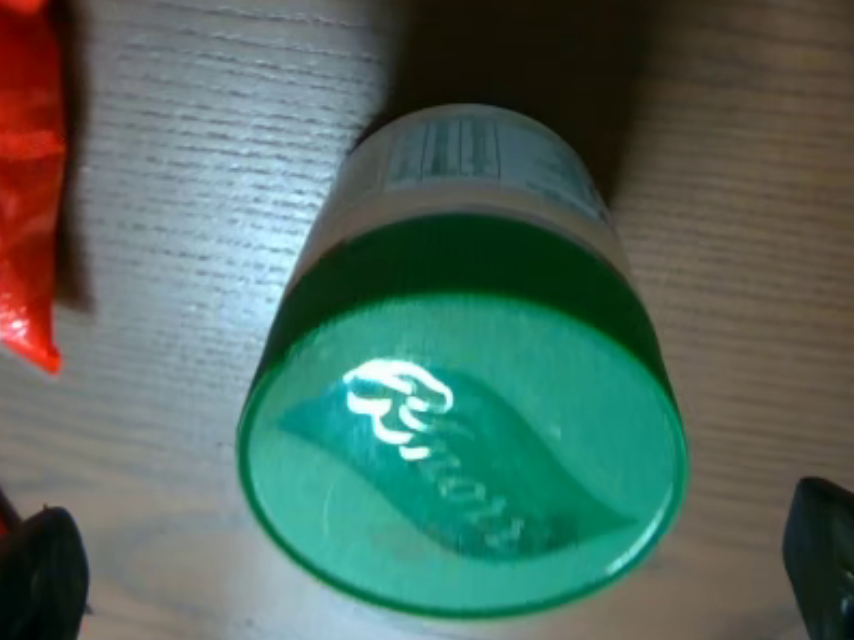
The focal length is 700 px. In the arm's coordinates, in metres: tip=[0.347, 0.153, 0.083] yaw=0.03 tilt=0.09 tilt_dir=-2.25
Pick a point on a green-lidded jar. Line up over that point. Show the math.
Green-lidded jar: at (462, 451)
Spot straight below the gripper: (420, 497)
Error right in the picture ≈ 0.006 m
Error up in the picture ≈ 0.009 m
Picture right, in the arm's axes = (cos(yaw), sin(yaw)) = (cos(0.03), sin(0.03)) = (1.000, 0.030)
Picture up, in the arm's axes = (-sin(yaw), cos(yaw)) = (-0.030, 1.000)
Move = error right × picture right + error up × picture up = 0.006 × (1.000, 0.030) + 0.009 × (-0.030, 1.000) = (0.006, 0.009) m
Target = tip + move = (0.347, 0.153) + (0.006, 0.009) = (0.353, 0.162) m
Length of the move = √(0.006² + 0.009²) = 0.011 m
Lined up before moving (within 0.02 m)? 0.011 < 0.02, so yes
